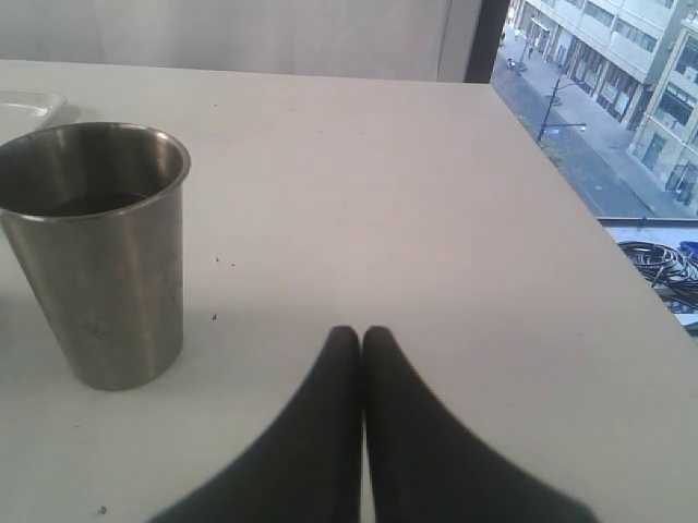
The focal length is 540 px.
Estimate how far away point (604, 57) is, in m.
2.083
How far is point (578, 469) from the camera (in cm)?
28.2
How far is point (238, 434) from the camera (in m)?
0.285
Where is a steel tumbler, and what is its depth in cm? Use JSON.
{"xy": [96, 251], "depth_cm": 23.6}
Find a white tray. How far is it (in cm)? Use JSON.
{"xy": [27, 109], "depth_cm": 57.6}
